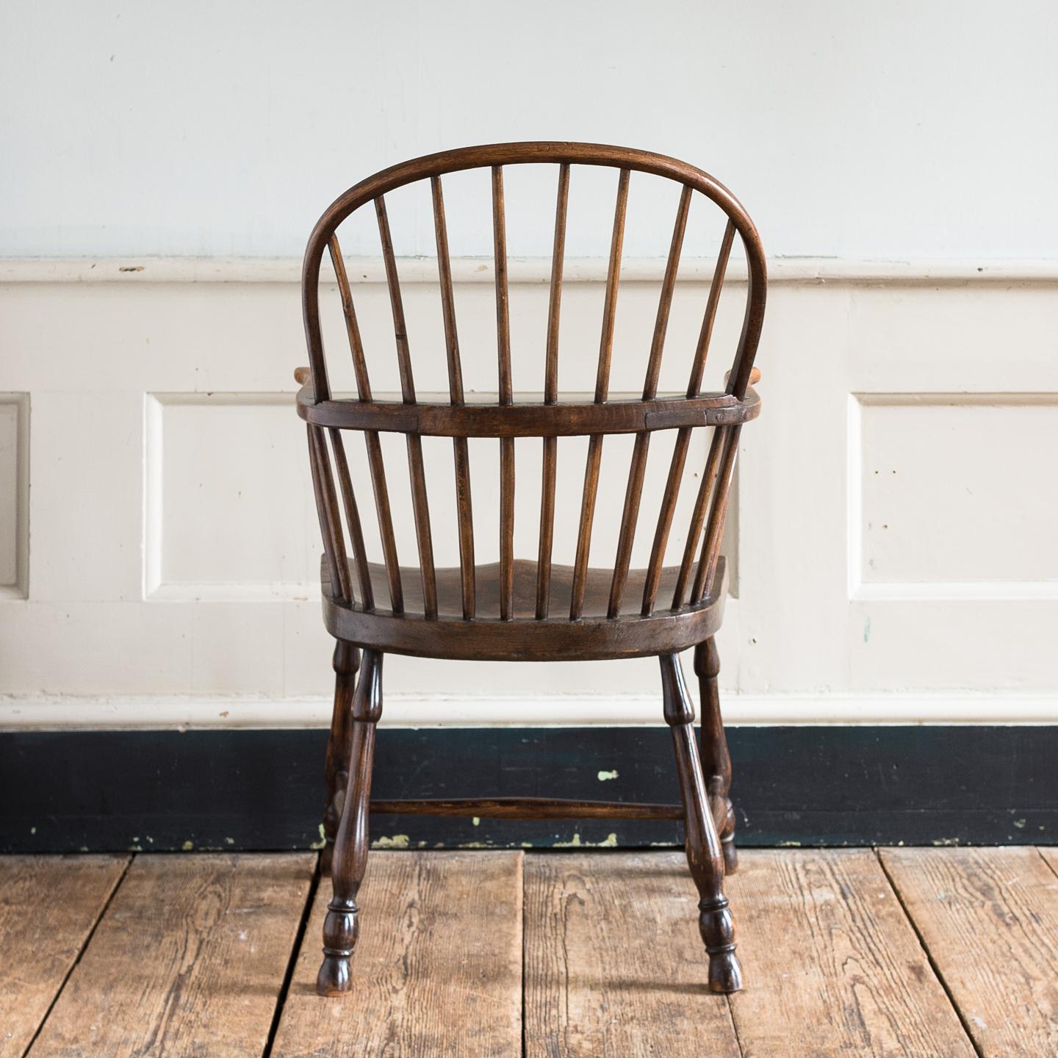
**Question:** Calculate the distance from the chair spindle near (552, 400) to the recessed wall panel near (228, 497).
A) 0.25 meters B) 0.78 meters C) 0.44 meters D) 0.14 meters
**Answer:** B

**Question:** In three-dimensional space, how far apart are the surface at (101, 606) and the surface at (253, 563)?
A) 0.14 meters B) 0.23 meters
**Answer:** B

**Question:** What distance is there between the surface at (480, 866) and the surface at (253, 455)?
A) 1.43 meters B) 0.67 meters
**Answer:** B

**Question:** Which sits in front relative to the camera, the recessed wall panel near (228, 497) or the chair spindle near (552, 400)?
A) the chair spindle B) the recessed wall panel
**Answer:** A

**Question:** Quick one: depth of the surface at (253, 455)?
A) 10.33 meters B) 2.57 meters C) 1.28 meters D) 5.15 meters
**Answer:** B

